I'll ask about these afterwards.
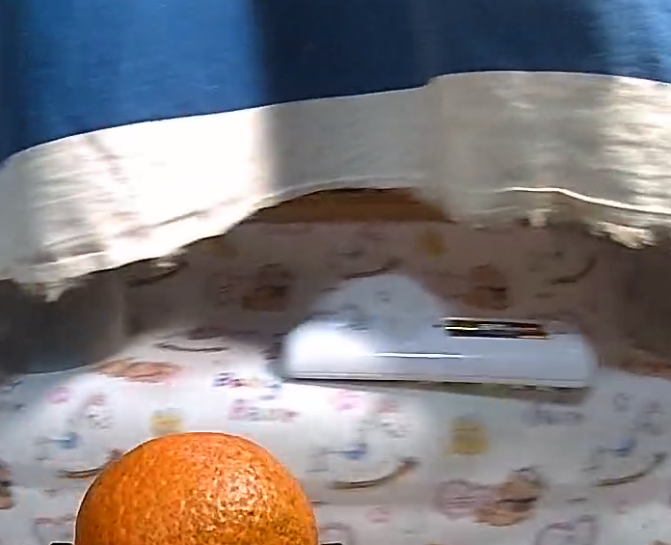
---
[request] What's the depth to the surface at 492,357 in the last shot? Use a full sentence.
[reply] The camera depth at the surface at 492,357 in the last shot is 24.1 centimetres.
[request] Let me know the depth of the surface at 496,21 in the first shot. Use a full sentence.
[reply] The camera sees the surface at 496,21 in the first shot at a depth of 19.0 centimetres.
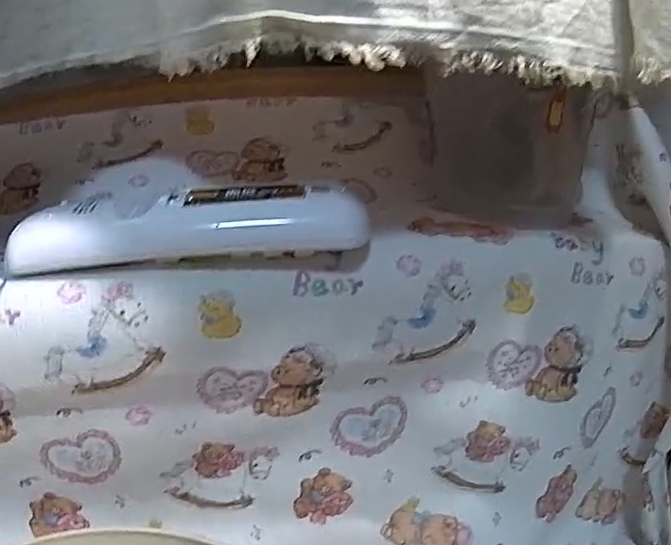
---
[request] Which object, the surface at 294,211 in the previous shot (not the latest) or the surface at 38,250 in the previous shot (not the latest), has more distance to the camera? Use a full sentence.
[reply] Of the surface at 294,211 in the previous shot (not the latest) and the surface at 38,250 in the previous shot (not the latest), the camera is farther from the surface at 294,211 in the previous shot (not the latest).
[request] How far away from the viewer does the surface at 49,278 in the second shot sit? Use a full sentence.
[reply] The camera is separated from the surface at 49,278 in the second shot by 20.6 centimetres.
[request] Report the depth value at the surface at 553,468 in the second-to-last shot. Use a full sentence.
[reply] Measured from the camera, the surface at 553,468 in the second-to-last shot is 25.2 centimetres away.
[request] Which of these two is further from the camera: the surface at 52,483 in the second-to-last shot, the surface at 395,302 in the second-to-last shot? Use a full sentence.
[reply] Of the pair the surface at 52,483 in the second-to-last shot and the surface at 395,302 in the second-to-last shot, the one farther out is the surface at 395,302 in the second-to-last shot.
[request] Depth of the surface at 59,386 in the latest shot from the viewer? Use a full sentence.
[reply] The surface at 59,386 in the latest shot appears at a camera distance of 21.0 centimetres.
